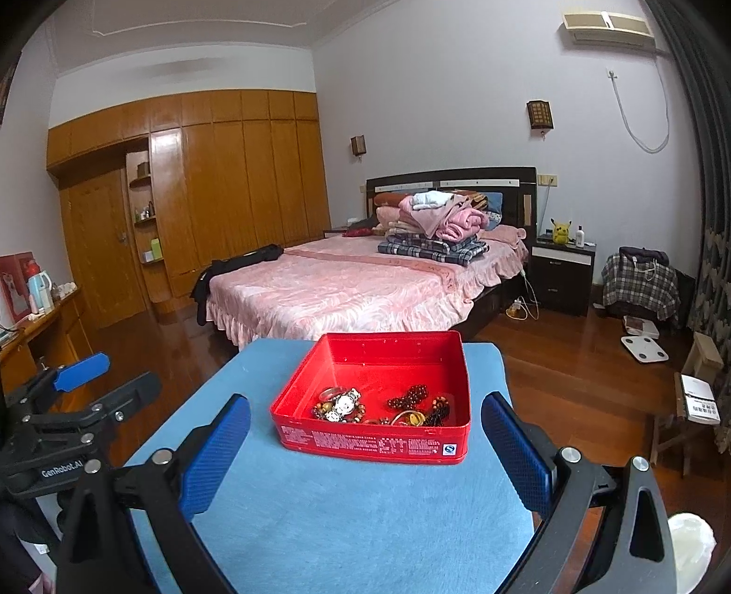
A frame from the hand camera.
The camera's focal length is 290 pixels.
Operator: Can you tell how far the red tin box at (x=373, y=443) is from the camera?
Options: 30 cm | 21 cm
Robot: 30 cm
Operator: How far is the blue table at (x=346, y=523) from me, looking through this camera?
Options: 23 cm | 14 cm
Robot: 23 cm
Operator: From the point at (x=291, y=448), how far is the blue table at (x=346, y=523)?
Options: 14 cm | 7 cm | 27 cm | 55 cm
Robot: 14 cm
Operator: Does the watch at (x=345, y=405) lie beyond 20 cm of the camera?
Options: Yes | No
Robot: Yes
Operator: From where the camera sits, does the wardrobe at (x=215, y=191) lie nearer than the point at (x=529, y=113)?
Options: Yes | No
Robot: No
